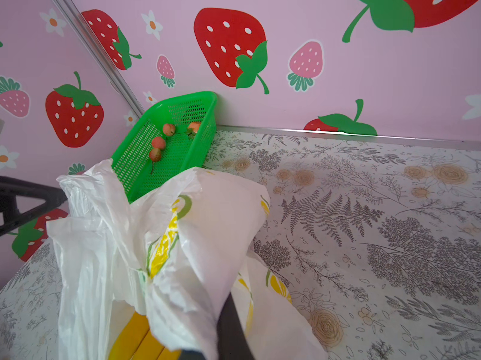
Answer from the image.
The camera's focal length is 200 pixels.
Of the two sideways gaps around the red fruit at pixel (74, 109), is the gap to the left border the smaller one?
=> Yes.
Which side of the small bumpy red-yellow fruit at pixel (158, 143) do I nudge, right or left, so it ends up closer to the middle of the image?
=> Left.
Which side of the red fruit at pixel (74, 109), right or left in the camera view, faces away from the small bumpy red-yellow fruit at pixel (158, 143)?
=> Left.
